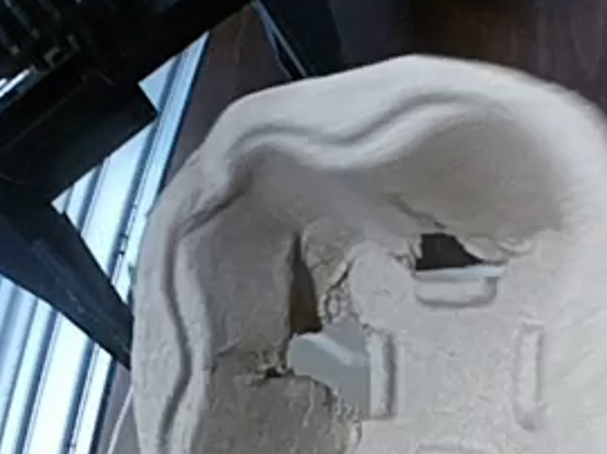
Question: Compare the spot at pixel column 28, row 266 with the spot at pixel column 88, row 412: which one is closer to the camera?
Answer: The spot at pixel column 28, row 266

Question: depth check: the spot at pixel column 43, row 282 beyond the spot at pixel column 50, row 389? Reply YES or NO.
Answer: NO

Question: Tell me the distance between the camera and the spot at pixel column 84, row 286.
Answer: Approx. 22.4 cm

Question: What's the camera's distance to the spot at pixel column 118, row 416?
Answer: Approx. 43.1 cm

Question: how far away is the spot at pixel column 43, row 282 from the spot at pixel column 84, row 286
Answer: Approx. 1.5 cm

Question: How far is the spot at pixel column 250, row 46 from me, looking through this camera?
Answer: Approx. 52.9 cm

